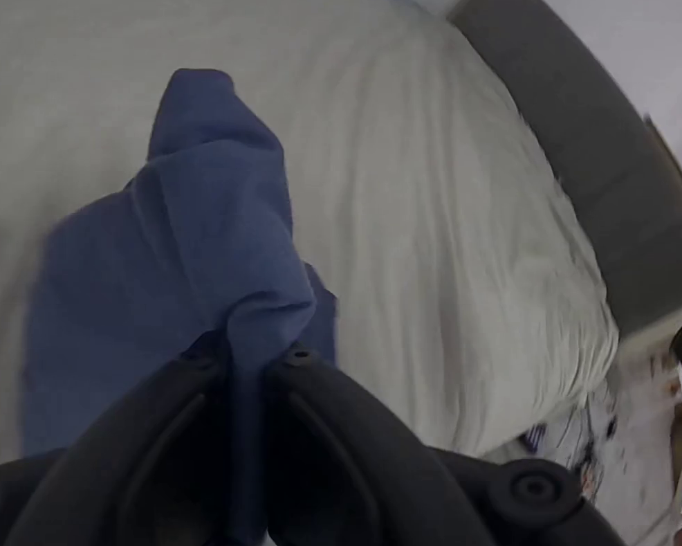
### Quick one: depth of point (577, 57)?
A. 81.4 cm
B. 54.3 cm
A

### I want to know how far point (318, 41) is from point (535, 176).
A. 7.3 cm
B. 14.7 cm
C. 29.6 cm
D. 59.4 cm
D

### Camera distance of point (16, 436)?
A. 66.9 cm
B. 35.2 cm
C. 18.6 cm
C

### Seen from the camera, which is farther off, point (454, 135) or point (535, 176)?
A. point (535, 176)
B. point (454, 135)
A

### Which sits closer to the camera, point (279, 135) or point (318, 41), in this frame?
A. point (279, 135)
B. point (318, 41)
A

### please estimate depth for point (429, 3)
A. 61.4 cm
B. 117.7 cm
B

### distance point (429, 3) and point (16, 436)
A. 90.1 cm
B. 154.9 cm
B

